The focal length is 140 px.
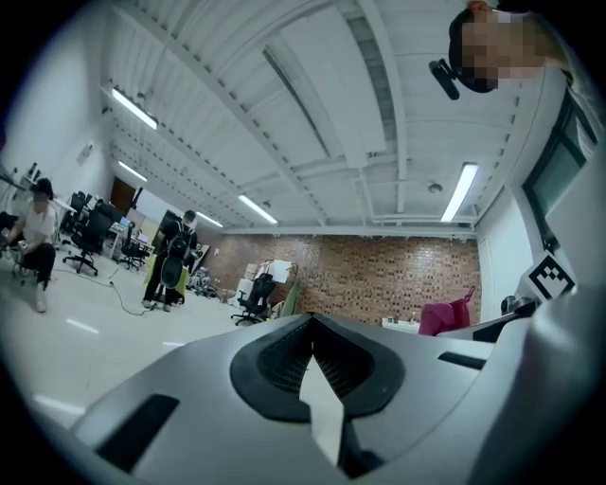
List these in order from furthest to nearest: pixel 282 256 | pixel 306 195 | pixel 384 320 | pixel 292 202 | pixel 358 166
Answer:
pixel 282 256 → pixel 292 202 → pixel 306 195 → pixel 384 320 → pixel 358 166

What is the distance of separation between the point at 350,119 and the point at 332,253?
8.508ft

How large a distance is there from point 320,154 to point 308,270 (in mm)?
2456

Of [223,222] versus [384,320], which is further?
[223,222]

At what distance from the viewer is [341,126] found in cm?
122.0

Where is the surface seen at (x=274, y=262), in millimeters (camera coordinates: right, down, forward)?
(-836, 485, 3406)

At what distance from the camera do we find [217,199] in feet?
13.594

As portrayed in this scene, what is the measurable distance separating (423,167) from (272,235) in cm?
414.0

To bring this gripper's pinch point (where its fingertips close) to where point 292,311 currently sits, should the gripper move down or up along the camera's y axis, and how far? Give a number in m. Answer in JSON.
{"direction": "down", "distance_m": 1.334}

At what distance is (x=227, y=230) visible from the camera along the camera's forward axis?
578.9cm

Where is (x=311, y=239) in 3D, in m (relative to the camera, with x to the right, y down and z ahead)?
(0.091, -0.099, 3.719)

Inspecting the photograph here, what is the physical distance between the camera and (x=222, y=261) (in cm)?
531.7

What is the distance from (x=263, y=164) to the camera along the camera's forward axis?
2.411 m

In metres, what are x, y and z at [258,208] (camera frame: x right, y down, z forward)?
(-1.168, -0.806, 3.224)

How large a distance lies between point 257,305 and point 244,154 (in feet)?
9.381

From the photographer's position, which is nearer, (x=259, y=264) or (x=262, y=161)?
(x=262, y=161)

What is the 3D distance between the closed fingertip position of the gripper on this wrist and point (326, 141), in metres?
1.854

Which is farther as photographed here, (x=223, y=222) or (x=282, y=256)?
(x=223, y=222)

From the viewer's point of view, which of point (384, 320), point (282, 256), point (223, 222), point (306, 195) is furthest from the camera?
point (223, 222)

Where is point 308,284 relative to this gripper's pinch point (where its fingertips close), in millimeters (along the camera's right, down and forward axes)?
(-15, 911, 3116)

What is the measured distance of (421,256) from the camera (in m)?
2.330

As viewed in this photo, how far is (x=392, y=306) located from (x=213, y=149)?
14.666 ft

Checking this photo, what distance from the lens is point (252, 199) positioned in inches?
145.84

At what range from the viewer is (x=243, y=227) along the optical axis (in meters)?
5.525

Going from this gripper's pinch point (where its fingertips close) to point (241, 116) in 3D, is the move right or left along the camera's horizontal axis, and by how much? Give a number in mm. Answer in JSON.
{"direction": "left", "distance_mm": 910}

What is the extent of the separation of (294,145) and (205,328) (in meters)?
3.107

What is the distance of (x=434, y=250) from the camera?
224.3 cm
